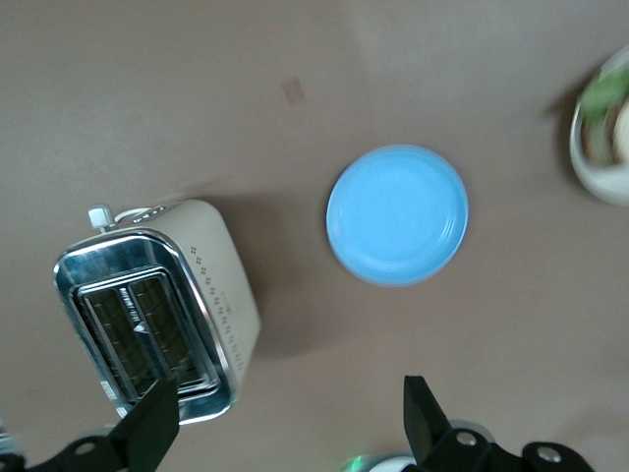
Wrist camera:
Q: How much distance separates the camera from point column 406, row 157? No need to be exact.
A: 0.52 meters
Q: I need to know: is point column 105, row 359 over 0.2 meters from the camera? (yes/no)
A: yes
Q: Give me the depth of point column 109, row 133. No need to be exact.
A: 0.54 meters
